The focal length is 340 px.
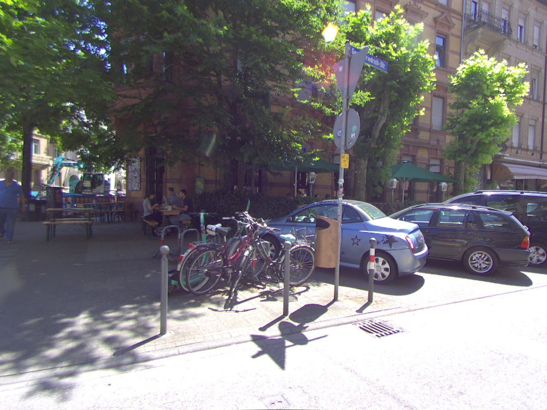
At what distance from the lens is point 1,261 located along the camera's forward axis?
6.44 metres

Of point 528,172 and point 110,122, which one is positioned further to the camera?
point 528,172

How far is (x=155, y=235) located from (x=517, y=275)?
9.19 m

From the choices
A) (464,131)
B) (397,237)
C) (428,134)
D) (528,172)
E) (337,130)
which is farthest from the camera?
(528,172)

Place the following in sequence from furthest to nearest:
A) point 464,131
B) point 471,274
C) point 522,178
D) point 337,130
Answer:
1. point 522,178
2. point 464,131
3. point 337,130
4. point 471,274

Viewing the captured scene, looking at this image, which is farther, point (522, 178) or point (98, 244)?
point (522, 178)

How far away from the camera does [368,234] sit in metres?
6.36

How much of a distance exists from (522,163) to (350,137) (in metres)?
24.9

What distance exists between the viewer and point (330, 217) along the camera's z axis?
5136 mm

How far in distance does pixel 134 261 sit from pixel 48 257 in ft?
5.81

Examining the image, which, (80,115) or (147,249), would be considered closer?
(147,249)

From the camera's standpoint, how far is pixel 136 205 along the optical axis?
15306 mm

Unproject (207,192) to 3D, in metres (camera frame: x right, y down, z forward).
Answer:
(-2.28, -0.40, 11.66)

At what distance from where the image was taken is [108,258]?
22.6 ft

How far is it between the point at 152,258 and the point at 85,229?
574cm

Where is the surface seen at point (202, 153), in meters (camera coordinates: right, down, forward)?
(-1.83, -1.29, 8.77)

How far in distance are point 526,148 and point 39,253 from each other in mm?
30243

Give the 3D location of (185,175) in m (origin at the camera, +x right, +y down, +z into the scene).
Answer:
(-3.61, -1.16, 13.86)

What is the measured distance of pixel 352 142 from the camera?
5.07m

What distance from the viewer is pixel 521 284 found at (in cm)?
625

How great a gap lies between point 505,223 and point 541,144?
2374 centimetres

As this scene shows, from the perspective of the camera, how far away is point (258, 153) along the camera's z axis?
875 centimetres

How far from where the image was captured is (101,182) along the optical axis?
102 ft
